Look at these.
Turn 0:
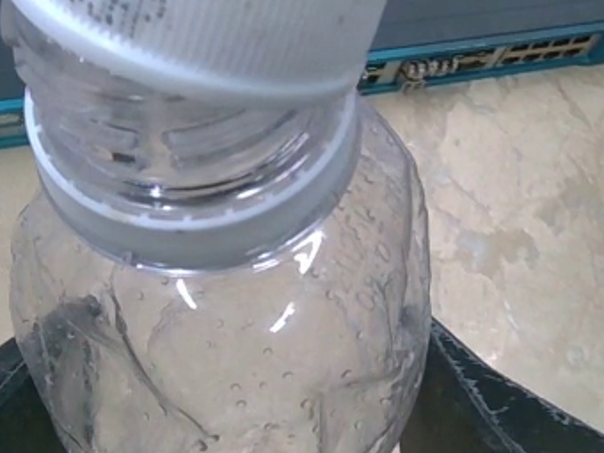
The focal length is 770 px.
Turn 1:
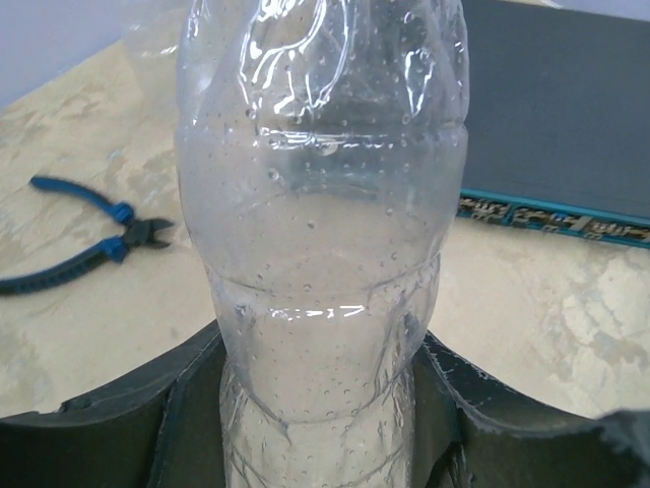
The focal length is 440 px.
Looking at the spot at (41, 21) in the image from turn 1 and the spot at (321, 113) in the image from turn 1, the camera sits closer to the spot at (321, 113) in the image from turn 1.
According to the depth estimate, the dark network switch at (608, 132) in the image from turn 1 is 41.5 centimetres from the camera.
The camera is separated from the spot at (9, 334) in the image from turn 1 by 36.5 centimetres.
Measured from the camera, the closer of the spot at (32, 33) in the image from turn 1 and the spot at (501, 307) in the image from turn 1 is the spot at (501, 307) in the image from turn 1.
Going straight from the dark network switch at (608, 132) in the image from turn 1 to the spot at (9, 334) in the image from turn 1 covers 56.7 centimetres.
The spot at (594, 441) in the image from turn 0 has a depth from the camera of 8.6 centimetres.
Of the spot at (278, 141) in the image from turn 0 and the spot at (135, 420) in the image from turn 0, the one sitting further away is the spot at (135, 420) in the image from turn 0.
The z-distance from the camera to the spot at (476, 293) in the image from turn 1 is 38.2 centimetres.
